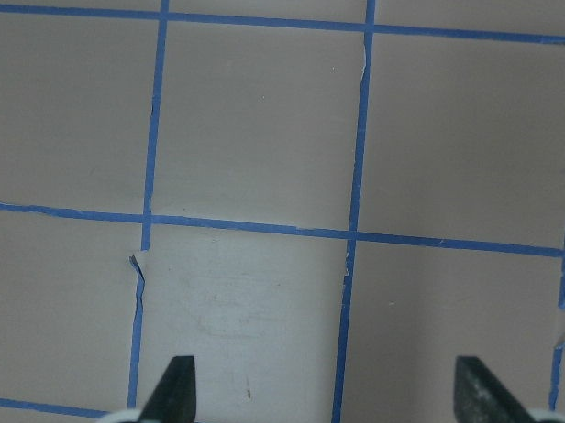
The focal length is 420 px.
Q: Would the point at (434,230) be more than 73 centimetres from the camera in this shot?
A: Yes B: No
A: B
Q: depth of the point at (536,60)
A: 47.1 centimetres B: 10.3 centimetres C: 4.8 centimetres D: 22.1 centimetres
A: A
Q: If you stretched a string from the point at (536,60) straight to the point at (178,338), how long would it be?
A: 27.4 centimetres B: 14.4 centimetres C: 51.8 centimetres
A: C
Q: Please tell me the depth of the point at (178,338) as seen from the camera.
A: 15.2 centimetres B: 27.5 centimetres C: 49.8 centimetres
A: C
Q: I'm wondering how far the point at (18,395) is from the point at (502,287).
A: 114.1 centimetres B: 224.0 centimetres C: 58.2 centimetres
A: C
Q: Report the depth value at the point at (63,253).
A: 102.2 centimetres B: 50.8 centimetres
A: B
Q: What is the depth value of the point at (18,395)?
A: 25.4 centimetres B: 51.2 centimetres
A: B
